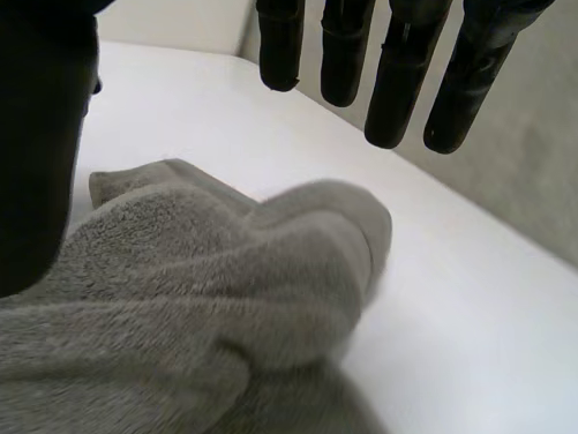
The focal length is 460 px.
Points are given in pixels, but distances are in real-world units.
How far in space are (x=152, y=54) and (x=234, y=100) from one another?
0.648ft

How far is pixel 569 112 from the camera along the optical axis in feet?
1.85

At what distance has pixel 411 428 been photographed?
0.28 m

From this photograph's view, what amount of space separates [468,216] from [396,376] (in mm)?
355

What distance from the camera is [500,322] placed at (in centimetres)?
40.5

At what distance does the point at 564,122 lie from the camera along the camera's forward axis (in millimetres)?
570

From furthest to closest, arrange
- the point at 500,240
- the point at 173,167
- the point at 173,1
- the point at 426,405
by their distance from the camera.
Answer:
1. the point at 173,1
2. the point at 500,240
3. the point at 173,167
4. the point at 426,405

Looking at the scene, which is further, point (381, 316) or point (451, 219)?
point (451, 219)

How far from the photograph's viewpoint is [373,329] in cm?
34.0

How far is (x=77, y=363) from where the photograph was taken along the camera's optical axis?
0.683 feet

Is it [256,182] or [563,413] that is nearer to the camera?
[563,413]

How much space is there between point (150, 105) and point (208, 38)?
0.39 m

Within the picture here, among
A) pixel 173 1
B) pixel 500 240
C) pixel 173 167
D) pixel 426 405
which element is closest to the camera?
pixel 426 405

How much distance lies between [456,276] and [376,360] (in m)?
0.17

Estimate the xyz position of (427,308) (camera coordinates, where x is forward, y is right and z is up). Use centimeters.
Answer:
(38.6, 11.6, -7.7)

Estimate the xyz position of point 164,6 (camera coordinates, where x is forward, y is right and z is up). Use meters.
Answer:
(0.790, -0.217, 0.366)

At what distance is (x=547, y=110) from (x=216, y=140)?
0.41 meters

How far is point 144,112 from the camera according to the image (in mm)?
535

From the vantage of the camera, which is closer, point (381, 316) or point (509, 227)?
point (381, 316)

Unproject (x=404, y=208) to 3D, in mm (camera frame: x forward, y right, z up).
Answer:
(550, 136, 10)

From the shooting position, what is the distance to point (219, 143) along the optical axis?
0.53 m

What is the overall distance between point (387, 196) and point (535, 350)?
239 mm

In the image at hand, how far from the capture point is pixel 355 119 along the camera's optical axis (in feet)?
2.57
